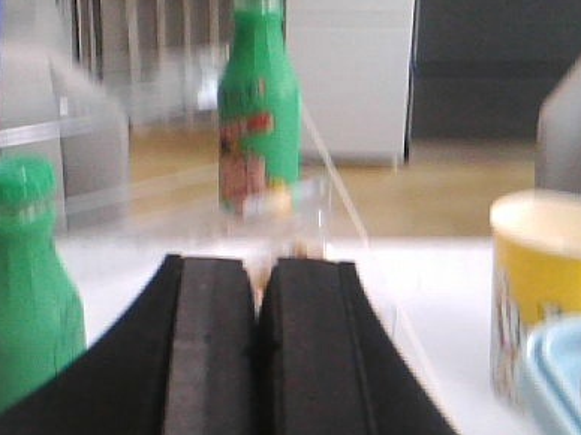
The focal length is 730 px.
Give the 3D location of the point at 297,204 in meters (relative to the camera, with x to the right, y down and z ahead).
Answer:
(0.005, -0.011, 0.590)

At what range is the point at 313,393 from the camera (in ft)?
0.271

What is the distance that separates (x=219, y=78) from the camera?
0.567 metres

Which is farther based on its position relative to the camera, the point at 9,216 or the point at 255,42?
the point at 255,42

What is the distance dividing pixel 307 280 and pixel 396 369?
21mm

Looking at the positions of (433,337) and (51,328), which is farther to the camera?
(433,337)

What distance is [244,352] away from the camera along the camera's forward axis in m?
0.093

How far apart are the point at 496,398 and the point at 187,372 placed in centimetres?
67.4

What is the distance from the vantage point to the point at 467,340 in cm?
80.3

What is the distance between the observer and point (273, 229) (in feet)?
1.902

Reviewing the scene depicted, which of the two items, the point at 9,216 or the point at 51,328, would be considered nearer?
the point at 9,216

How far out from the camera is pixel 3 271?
1.279 ft

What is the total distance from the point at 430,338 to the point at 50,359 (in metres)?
0.489

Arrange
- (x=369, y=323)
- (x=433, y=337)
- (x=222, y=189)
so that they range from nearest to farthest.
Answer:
(x=369, y=323)
(x=222, y=189)
(x=433, y=337)

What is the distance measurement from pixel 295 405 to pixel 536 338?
407 mm

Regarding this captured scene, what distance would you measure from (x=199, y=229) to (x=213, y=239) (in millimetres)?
14

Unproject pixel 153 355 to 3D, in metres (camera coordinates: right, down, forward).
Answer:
(-0.016, 0.016, 0.089)

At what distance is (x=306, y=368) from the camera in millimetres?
87

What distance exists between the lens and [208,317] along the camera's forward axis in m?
0.099

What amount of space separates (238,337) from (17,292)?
0.329 m

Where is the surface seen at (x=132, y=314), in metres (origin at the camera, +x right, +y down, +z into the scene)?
(-0.021, 0.013, 0.098)

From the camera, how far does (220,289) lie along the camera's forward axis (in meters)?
0.106

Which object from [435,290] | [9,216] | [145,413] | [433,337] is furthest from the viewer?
[435,290]
